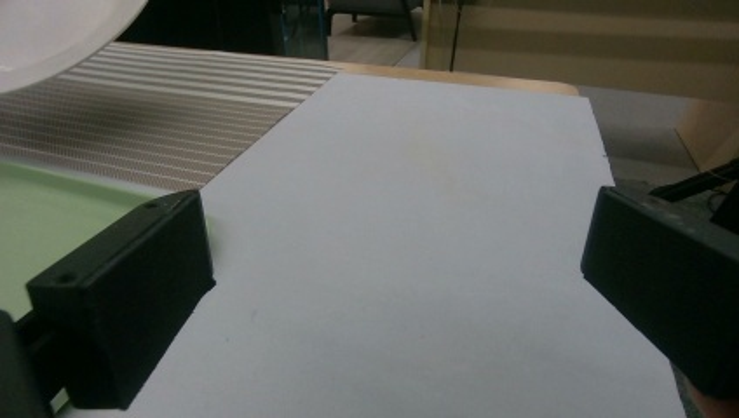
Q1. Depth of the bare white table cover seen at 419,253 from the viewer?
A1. Around 212 mm.

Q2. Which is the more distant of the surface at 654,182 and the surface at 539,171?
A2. I think the surface at 654,182.

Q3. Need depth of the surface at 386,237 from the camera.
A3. Approximately 223 mm.

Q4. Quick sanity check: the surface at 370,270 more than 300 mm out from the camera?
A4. no

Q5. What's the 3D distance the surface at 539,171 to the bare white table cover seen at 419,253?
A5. Just about 127 mm.

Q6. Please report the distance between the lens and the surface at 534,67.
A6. The depth is 1387 mm.

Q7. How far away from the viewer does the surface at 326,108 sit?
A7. 371 mm.

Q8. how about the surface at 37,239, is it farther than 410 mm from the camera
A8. no

